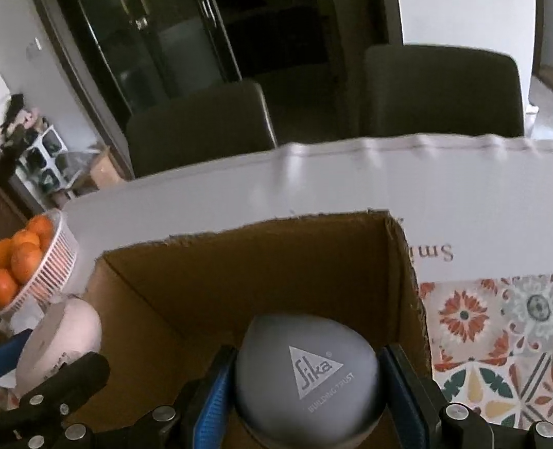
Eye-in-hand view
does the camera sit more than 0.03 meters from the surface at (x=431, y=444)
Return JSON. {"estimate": true}
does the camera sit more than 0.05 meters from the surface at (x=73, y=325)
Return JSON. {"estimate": true}
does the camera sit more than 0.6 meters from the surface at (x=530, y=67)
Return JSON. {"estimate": true}
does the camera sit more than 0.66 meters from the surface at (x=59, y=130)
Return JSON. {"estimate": true}
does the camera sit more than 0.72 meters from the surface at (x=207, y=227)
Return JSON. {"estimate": false}
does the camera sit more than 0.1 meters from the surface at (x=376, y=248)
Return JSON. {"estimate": true}
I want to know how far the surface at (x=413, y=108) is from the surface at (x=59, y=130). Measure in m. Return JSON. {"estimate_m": 1.858}
